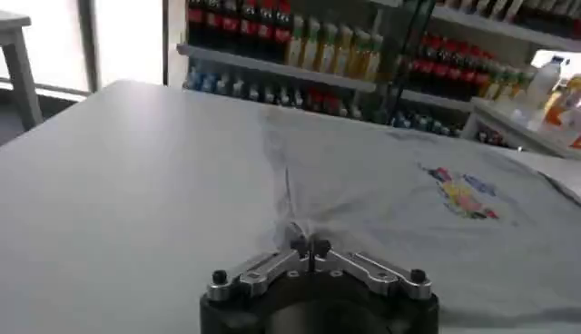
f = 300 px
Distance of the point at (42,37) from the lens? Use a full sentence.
From where the picture was taken, the point at (42,37) is about 1.776 m away.
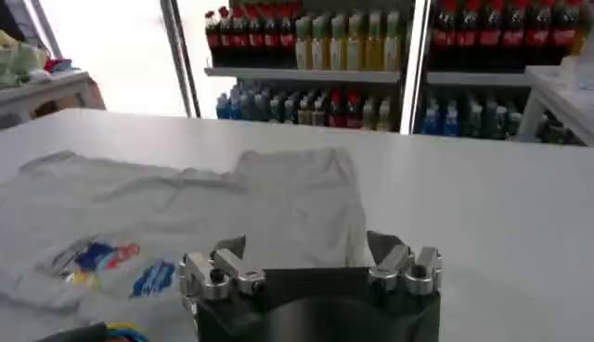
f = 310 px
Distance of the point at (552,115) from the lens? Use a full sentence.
From where the picture was taken, the point at (552,115) is about 1.113 m away.
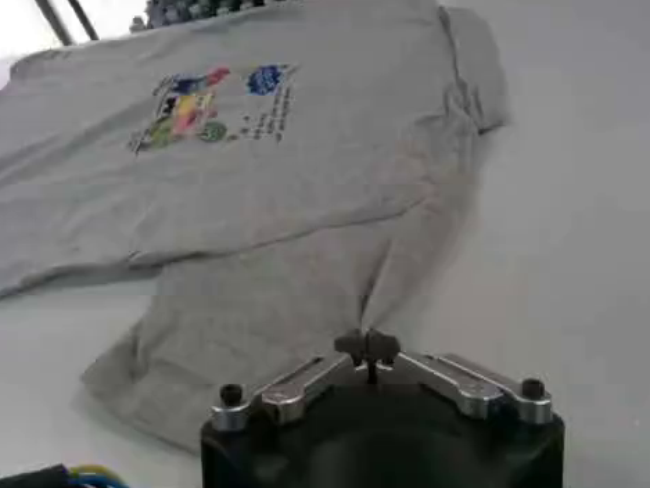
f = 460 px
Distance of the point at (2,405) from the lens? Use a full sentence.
From where the picture was taken, the point at (2,405) is about 0.245 m away.
